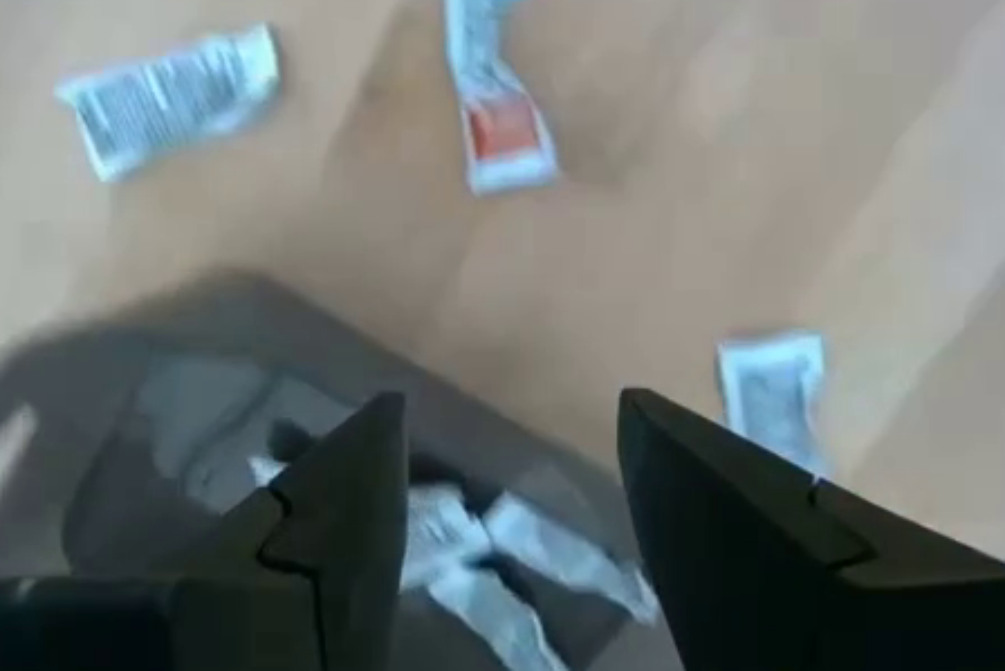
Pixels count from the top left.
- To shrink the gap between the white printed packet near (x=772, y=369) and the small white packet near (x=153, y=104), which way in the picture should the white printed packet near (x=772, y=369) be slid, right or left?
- left
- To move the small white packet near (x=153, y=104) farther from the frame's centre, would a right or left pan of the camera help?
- right
